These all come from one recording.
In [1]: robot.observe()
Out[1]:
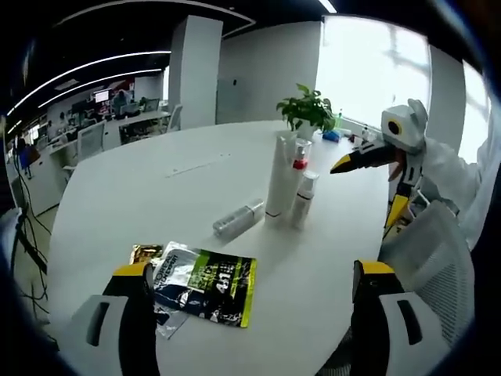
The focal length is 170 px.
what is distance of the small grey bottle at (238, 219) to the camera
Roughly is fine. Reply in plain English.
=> The small grey bottle at (238, 219) sits 31 centimetres from the camera.
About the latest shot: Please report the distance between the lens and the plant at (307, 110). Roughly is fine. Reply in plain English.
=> The plant at (307, 110) lies at roughly 88 centimetres from the camera.
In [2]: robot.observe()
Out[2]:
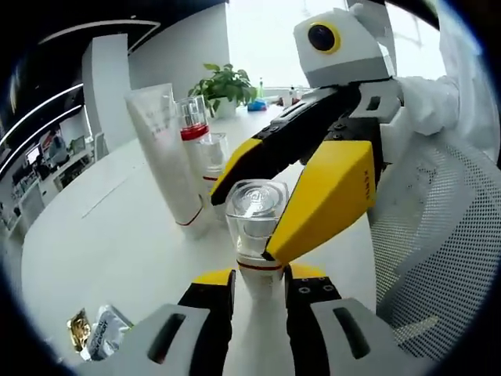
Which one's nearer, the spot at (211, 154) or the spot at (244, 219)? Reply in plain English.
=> Depth-wise, of the spot at (211, 154) and the spot at (244, 219), the nearer is the spot at (244, 219).
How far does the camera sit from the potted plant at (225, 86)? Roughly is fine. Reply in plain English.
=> The camera depth at the potted plant at (225, 86) is 76 centimetres.
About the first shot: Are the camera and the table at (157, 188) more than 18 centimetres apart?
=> yes
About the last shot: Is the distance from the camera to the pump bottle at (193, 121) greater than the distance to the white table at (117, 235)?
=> no
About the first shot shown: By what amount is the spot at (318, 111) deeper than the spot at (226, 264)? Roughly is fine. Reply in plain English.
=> The depth of the spot at (318, 111) exceeds that of the spot at (226, 264) by 63 centimetres.
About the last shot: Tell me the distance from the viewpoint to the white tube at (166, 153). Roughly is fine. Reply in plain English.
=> The z-distance from the camera to the white tube at (166, 153) is 14 centimetres.
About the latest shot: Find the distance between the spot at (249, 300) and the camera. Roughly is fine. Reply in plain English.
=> Looking through the camera, the spot at (249, 300) is about 14 centimetres away.
